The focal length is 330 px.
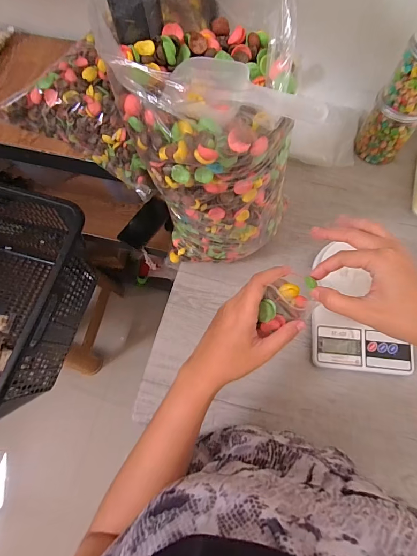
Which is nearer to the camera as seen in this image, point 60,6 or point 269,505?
point 269,505

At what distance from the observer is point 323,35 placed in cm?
54.9

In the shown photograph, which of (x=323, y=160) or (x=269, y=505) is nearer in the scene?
(x=269, y=505)

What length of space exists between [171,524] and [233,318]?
15.8cm

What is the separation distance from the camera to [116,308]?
1.287m

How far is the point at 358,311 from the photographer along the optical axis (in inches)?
10.37

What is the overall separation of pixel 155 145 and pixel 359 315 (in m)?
0.230

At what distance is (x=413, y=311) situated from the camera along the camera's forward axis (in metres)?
0.247

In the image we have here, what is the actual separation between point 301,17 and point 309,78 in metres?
0.116

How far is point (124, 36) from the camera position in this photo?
306 millimetres

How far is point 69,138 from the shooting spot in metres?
0.475

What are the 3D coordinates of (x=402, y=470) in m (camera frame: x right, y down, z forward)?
(0.267, 0.261, 0.472)

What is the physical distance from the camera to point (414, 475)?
18.38 inches

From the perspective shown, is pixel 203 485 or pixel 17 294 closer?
pixel 203 485

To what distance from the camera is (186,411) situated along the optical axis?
0.329 m

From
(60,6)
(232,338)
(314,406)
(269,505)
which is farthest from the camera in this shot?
(60,6)

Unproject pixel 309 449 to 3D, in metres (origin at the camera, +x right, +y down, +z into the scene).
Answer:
(0.104, 0.174, 0.352)

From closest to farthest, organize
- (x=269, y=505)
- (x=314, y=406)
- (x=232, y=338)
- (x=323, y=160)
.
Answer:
(x=269, y=505) < (x=232, y=338) < (x=314, y=406) < (x=323, y=160)

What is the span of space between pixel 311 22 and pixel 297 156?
0.758 ft

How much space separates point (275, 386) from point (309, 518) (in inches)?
10.84

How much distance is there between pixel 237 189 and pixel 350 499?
275 millimetres

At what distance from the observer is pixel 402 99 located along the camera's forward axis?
1.661 feet

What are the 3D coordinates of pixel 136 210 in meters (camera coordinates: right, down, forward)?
(-0.213, -0.203, 0.949)
